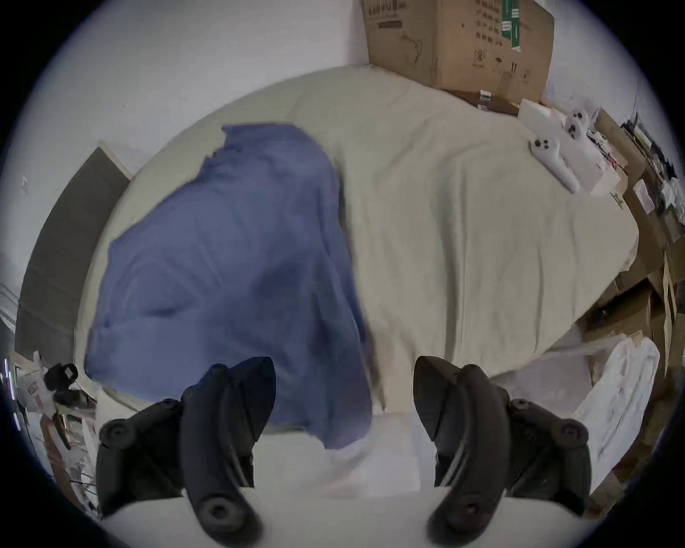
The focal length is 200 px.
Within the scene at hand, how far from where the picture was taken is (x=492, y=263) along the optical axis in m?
0.16

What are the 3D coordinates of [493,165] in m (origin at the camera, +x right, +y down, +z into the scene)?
(0.217, -0.157, 0.210)

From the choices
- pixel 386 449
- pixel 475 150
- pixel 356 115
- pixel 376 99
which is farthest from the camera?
pixel 376 99

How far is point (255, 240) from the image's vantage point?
235 millimetres

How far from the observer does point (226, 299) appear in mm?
212

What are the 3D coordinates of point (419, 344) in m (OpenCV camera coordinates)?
(0.060, 0.055, 0.145)

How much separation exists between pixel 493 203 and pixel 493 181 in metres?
0.04

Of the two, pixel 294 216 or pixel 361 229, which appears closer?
pixel 361 229

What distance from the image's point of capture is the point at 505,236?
0.544 ft

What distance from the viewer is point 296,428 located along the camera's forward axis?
0.445 ft

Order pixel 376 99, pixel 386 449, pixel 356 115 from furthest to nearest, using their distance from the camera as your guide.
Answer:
pixel 376 99
pixel 356 115
pixel 386 449

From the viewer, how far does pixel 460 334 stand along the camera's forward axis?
0.462ft

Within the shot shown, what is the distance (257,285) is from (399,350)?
0.16 metres

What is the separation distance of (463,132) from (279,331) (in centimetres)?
40.8

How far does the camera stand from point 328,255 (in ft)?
0.64

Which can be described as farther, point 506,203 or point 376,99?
point 376,99

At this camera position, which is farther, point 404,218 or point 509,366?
point 404,218

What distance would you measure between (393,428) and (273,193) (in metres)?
0.30

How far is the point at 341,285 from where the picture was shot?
0.17m

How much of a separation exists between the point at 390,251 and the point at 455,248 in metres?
0.06

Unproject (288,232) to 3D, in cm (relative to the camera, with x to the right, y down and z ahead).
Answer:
(-6.4, -5.1, 23.3)

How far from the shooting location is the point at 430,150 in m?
0.24

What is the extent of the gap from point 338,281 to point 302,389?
0.10 meters
